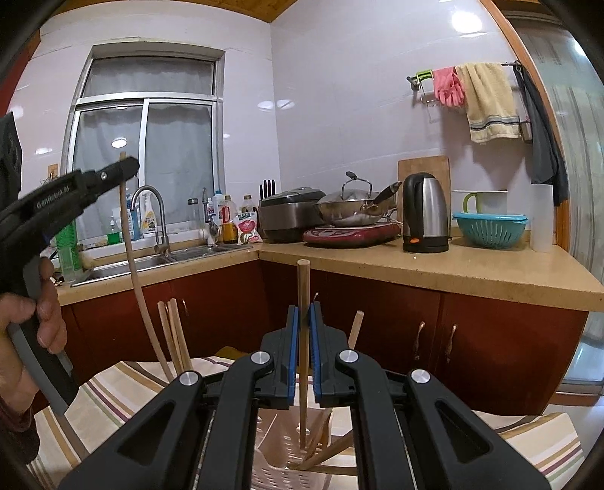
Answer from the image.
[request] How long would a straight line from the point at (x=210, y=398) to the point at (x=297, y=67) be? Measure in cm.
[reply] approx. 187.5 cm
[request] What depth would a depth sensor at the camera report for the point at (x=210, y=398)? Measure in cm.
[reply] approx. 6.1 cm
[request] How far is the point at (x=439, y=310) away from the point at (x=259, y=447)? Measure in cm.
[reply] approx. 43.4 cm
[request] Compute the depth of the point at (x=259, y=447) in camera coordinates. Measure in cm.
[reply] approx. 15.1 cm
